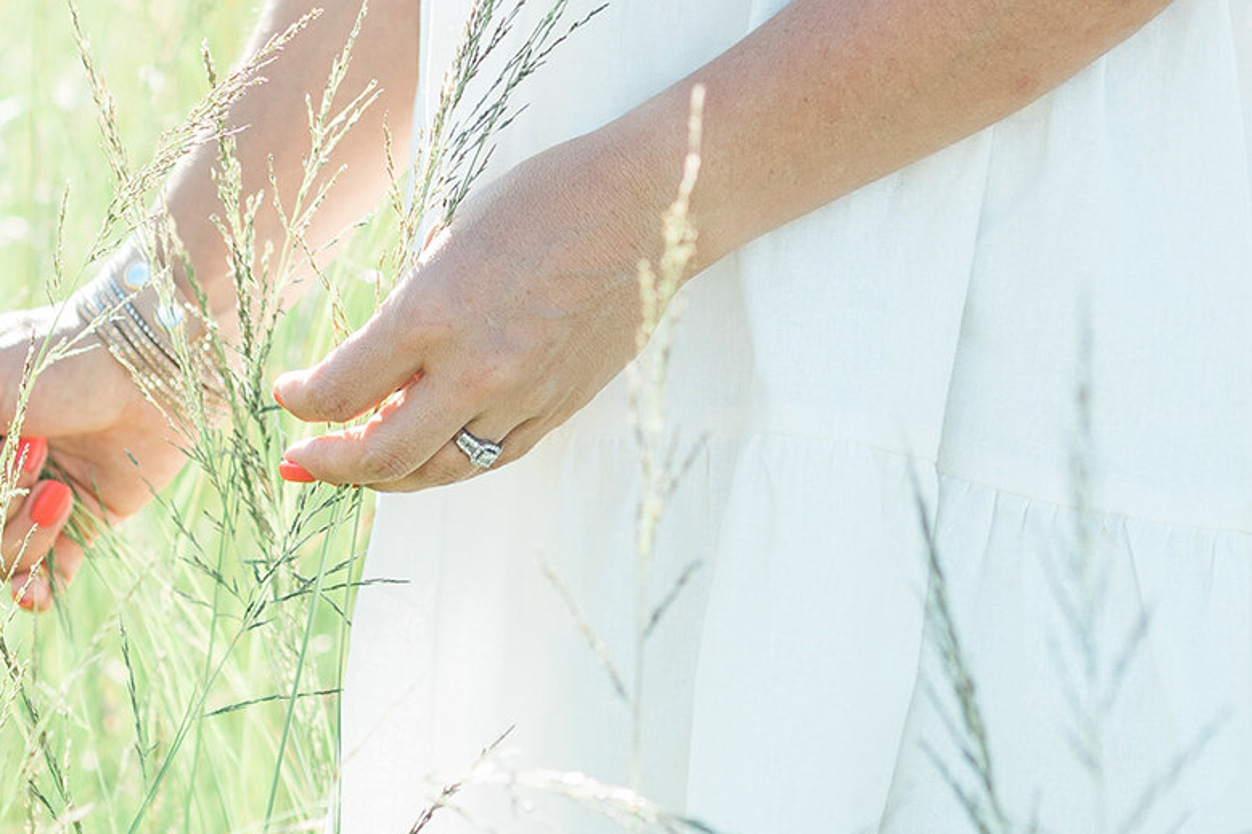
I'd like to know the distance between the spot at (804, 650) and the stacked bangle @ (143, 336). Answer in centimeters. Format: JSON
Answer: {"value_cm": 28.9}
Measure how far the spot at (492, 683) and the spot at (1022, 307) are from each other. Answer in centimeters. Format: JSON
Answer: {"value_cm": 24.5}
Give me the range from the camera to the spot at (804, 650). Answer in centimeters. Format: JSON
Answer: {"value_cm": 116.6}
What is the distance between the camera and the stacked bangle? Answer in centimeters. Format: JSON
Answer: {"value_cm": 128.4}
distance from camera to the spot at (791, 265)? Answer in centimeters. Format: JSON
Answer: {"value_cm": 118.3}
Judge whether the spot at (492, 683) lies more than 60 centimetres away from the camera. Format: JSON
Answer: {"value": true}
